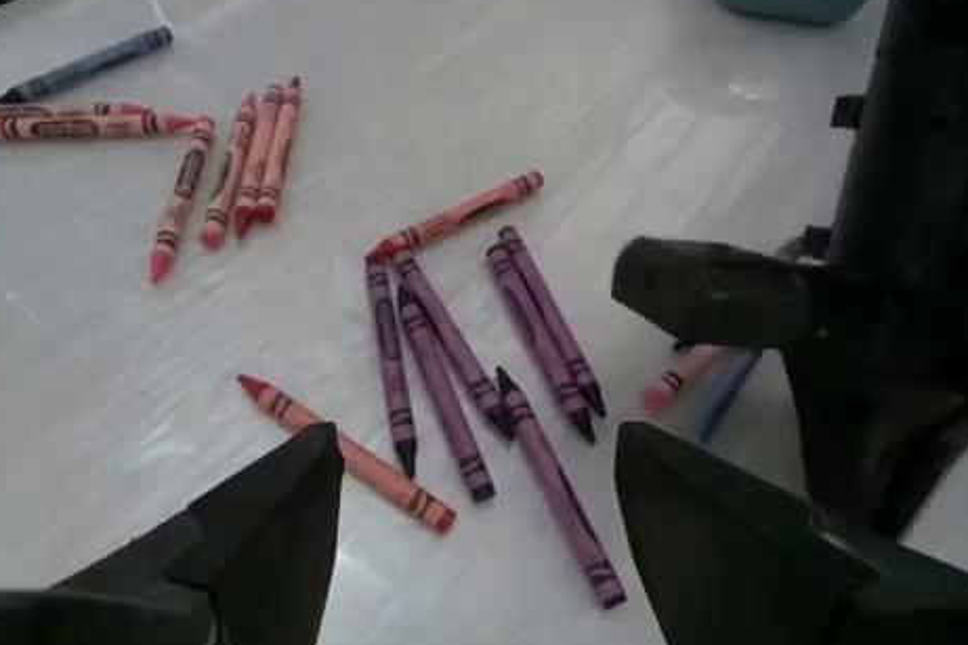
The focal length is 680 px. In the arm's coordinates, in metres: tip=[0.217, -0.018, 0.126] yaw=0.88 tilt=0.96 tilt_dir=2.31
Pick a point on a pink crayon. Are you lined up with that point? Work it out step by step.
Pink crayon: pixel (202, 135)
Going straight down, the gripper lands at: (376, 620)
Error right in the image ≈ -0.084 m
Error up in the image ≈ 0.197 m
Image right, in the arm's axes = (cos(yaw), sin(yaw)) = (cos(0.88), sin(0.88)) = (0.637, 0.771)
Image up, in the arm's axes = (-sin(yaw), cos(yaw)) = (-0.771, 0.637)
Move = error right × image right + error up × image up = -0.084 × (0.637, 0.771) + 0.197 × (-0.771, 0.637) = (-0.205, 0.061) m
Goal = tip + move = (0.217, -0.018) + (-0.205, 0.061) = (0.012, 0.043) m
Length of the move = √((-0.205)² + 0.061²) = 0.214 m
Lined up (within 0.02 m)? 0.214 ≥ 0.02, so no
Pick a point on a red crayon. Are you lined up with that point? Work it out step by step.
Red crayon: pixel (444, 225)
Going straight down, the gripper lands at: (376, 620)
Error right in the image ≈ 0.023 m
Error up in the image ≈ 0.155 m
Image right, in the arm's axes = (cos(yaw), sin(yaw)) = (cos(0.88), sin(0.88)) = (0.637, 0.771)
Image up, in the arm's axes = (-sin(yaw), cos(yaw)) = (-0.771, 0.637)
Move = error right × image right + error up × image up = 0.023 × (0.637, 0.771) + 0.155 × (-0.771, 0.637) = (-0.105, 0.116) m
Goal = tip + move = (0.217, -0.018) + (-0.105, 0.116) = (0.112, 0.098) m
Length of the move = √((-0.105)² + 0.116²) = 0.156 m
Lined up (within 0.02 m)? 0.156 ≥ 0.02, so no
